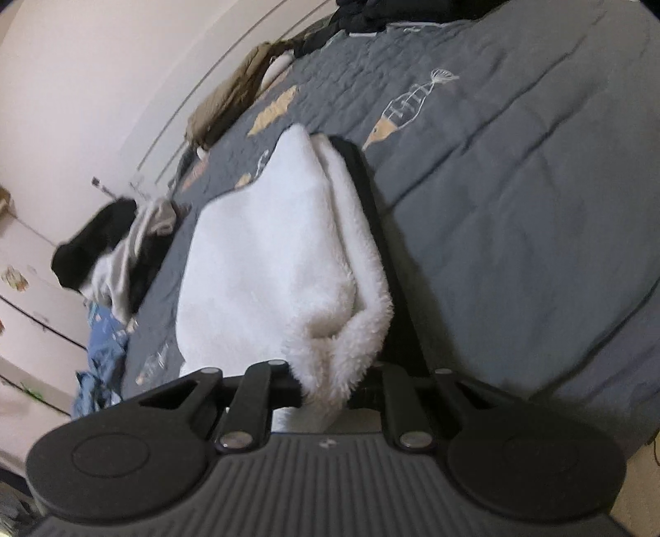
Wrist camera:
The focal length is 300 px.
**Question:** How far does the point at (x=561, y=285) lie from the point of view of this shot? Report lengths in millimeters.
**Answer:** 116 millimetres

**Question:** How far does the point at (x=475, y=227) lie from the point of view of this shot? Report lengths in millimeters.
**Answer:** 165 millimetres

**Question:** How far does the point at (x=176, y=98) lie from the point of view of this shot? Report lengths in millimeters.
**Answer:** 1442 millimetres

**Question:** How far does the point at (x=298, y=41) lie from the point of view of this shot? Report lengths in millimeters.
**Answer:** 1235 millimetres

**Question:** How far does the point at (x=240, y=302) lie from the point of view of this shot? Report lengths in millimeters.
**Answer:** 213 millimetres

